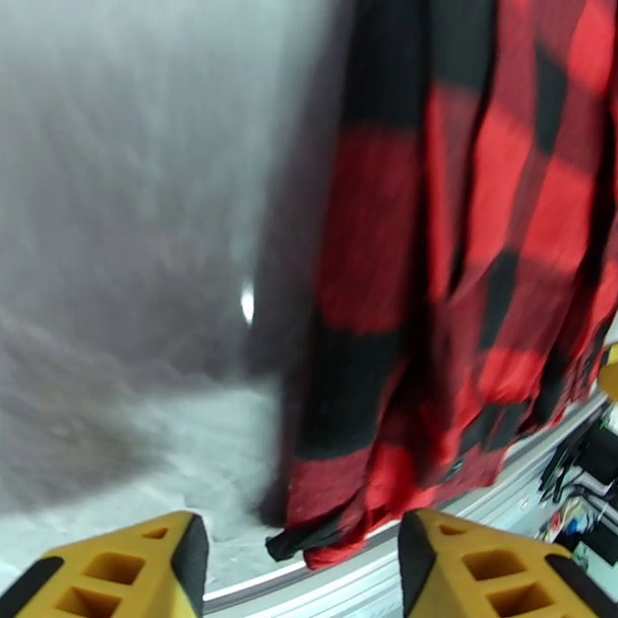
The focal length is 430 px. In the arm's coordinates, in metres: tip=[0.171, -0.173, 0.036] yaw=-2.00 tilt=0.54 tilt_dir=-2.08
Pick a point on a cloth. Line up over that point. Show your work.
Cloth: at (495, 148)
Spot straight below the gripper: (251, 444)
Error right in the picture ≈ 0.057 m
Error up in the picture ≈ 0.079 m
Picture right, in the arm's axes = (cos(yaw), sin(yaw)) = (cos(-2.00), sin(-2.00)) = (-0.416, -0.909)
Picture up, in the arm's axes = (-sin(yaw), cos(yaw)) = (0.909, -0.416)
Move = error right · picture right + error up · picture up = 0.057 · (-0.416, -0.909) + 0.079 · (0.909, -0.416) = (0.048, -0.085) m
Goal = tip + move = (0.171, -0.173) + (0.048, -0.085) = (0.219, -0.258) m
Distance to move = √(0.048² + (-0.085)²) = 0.098 m
Lined up before moving (within 0.02 m)? 0.098 ≥ 0.02, so no
